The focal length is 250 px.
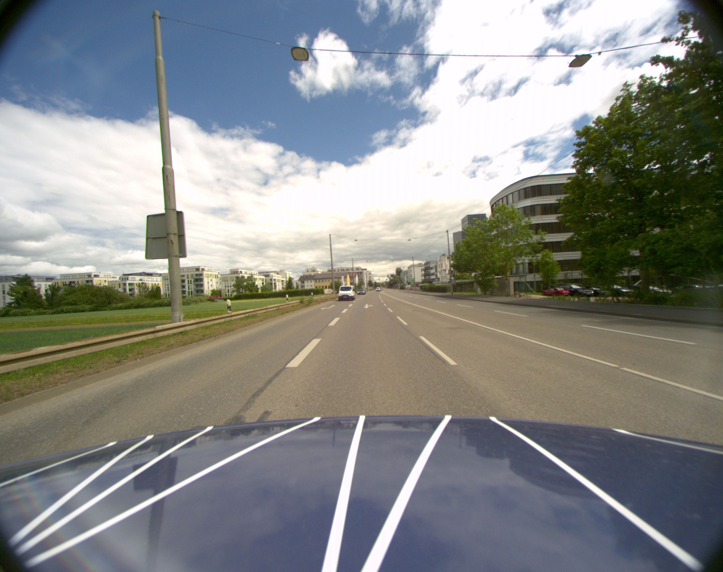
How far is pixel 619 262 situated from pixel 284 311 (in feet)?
65.0

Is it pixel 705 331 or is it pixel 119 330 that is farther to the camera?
pixel 119 330

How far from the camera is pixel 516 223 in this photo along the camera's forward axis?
2920 centimetres

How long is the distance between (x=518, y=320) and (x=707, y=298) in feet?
33.8

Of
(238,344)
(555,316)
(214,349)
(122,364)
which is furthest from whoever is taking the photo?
(555,316)

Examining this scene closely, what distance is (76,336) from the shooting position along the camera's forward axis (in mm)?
21377

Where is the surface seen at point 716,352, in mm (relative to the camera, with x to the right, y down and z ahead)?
(7885, 1424, 5665)

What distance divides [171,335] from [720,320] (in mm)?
18143

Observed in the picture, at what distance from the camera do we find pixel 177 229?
26.9 ft

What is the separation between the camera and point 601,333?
26.7 feet

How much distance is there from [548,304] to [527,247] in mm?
11050

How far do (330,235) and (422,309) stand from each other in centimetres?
2707

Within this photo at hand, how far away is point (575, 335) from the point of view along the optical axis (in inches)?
312

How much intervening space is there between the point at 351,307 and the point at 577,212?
1810 centimetres

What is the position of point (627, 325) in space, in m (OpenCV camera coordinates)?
(9.66, 1.34, 9.28)

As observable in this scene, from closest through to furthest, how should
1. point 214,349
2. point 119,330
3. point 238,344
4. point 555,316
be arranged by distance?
1. point 214,349
2. point 238,344
3. point 555,316
4. point 119,330

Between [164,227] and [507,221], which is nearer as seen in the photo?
[164,227]

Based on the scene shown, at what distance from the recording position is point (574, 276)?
45854mm

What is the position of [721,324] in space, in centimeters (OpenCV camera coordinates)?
(1162, 114, 823)

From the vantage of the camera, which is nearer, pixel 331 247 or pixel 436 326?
pixel 436 326

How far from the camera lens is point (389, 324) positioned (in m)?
11.6

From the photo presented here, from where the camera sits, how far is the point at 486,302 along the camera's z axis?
22.6 metres

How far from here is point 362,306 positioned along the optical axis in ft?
75.9
